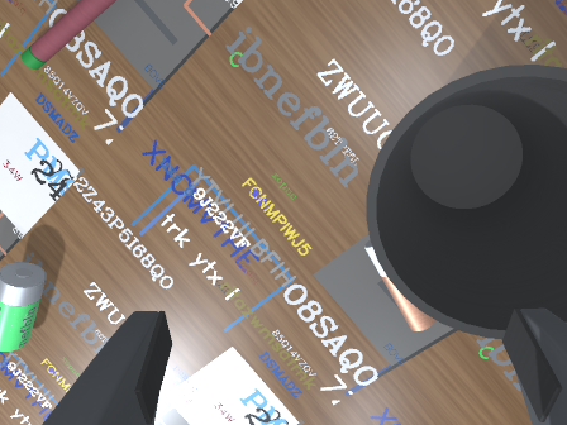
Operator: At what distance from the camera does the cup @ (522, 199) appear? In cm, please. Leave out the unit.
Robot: 19.3
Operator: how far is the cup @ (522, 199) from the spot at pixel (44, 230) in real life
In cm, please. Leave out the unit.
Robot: 26.8
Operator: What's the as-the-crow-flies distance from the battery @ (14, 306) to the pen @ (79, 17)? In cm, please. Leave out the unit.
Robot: 17.2
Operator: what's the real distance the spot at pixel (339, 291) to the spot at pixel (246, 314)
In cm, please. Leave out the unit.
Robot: 5.8
